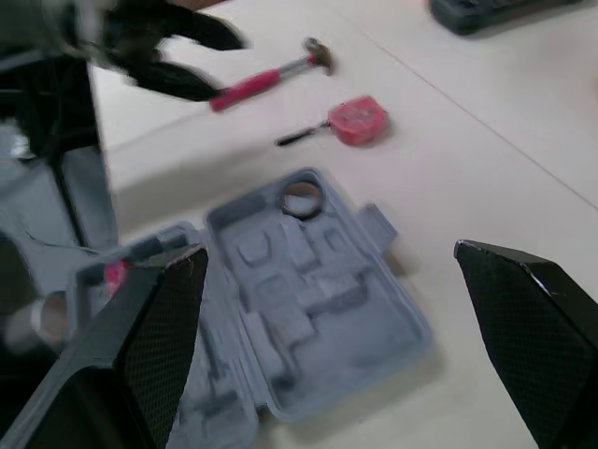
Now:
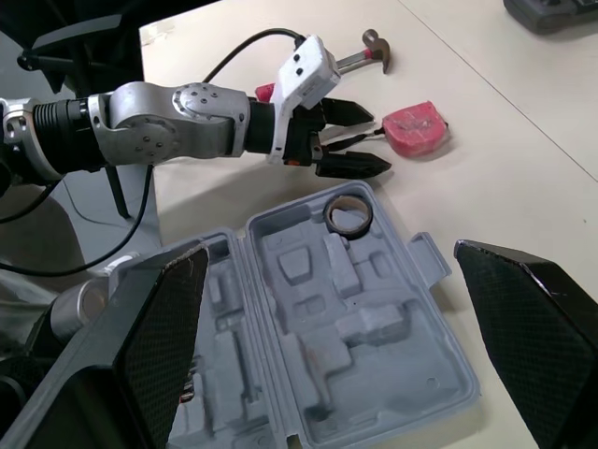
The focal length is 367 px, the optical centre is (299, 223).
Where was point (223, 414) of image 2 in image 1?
[191, 395]
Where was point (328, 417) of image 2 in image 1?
[295, 385]
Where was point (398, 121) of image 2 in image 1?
[341, 113]
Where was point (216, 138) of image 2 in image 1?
moved
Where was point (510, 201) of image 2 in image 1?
[448, 174]
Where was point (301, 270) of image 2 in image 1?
[260, 254]
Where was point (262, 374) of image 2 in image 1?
[227, 351]
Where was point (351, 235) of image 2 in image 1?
[305, 216]
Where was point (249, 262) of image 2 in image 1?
[208, 251]
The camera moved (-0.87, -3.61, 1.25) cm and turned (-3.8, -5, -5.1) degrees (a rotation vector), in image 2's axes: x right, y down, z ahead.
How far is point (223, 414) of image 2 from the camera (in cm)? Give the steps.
Same point in image 1: (191, 395)
Lens distortion: small
Without the rotation = (191, 395) rotated by (3.8, 5, 5.1) degrees = (214, 354)
Parallax in y = 354 - 414 = -60 px
Pixels from centre = 354 - 223 = 131 px
Depth = (focal length * move down - pixels from centre * move ahead) / parallax = (367 * (-3.61) - 131 * 1.25) / (-60) = (-1324.87 - 163.75) / (-60) = -1488.62 / (-60) = 24.8 cm
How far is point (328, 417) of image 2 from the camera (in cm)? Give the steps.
Same point in image 1: (295, 385)
Lens distortion: small
Without the rotation = (295, 385) rotated by (3.8, 5, 5.1) degrees = (314, 357)
Parallax in y = 357 - 417 = -60 px
Pixels from centre = 357 - 223 = 134 px
Depth = (focal length * move down - pixels from centre * move ahead) / parallax = (367 * (-3.61) - 134 * 1.25) / (-60) = (-1324.87 - 167.5) / (-60) = -1492.37 / (-60) = 24.9 cm
